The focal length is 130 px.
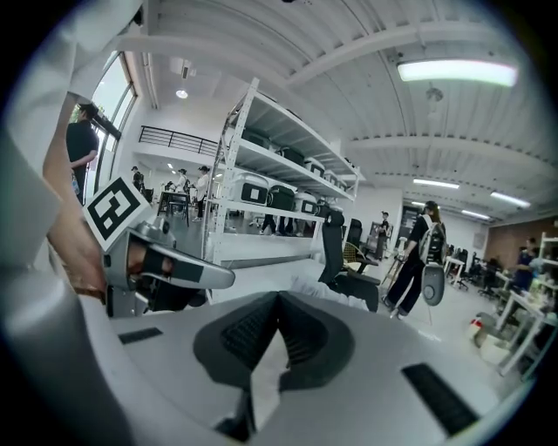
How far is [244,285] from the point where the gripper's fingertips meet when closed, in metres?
1.407

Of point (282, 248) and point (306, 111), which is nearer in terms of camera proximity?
point (282, 248)

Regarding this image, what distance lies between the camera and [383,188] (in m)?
4.325

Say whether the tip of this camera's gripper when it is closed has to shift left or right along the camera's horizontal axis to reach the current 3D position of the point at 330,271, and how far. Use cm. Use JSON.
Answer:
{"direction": "right", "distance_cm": 42.6}

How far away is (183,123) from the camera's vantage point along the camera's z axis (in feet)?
12.931

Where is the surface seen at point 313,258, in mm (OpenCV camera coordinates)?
(648, 671, 2537)

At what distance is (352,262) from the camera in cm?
173.4

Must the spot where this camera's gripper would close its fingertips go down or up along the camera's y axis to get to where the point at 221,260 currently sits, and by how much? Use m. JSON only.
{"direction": "down", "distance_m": 0.187}

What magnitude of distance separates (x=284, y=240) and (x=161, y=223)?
1522 millimetres

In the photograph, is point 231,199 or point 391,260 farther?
point 391,260

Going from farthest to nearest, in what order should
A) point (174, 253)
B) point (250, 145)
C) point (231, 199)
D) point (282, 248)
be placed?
point (282, 248) → point (231, 199) → point (250, 145) → point (174, 253)

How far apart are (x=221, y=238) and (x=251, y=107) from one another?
1.080m

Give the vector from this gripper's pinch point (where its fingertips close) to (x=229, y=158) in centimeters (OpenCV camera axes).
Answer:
(-31.2, -46.4, 63.7)

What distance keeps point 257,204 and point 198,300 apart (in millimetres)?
1109

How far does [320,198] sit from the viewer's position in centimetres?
227.5

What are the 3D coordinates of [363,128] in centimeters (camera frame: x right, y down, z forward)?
(158.1, -185.3, 196.0)

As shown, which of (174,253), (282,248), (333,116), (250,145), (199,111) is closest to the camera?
(174,253)

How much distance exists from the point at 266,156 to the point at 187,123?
19.959 ft

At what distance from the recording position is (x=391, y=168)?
9.798 feet

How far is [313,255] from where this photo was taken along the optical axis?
2.531m

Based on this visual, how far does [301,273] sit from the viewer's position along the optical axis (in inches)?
73.48

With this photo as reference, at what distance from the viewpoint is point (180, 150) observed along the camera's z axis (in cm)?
471.7

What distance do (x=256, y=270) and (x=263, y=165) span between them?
1.292m

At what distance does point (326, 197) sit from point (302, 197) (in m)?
1.107

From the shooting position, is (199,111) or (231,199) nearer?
(231,199)

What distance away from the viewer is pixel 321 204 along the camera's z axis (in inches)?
65.39

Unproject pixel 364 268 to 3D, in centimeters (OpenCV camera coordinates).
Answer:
(89.7, 47.7, 124.9)
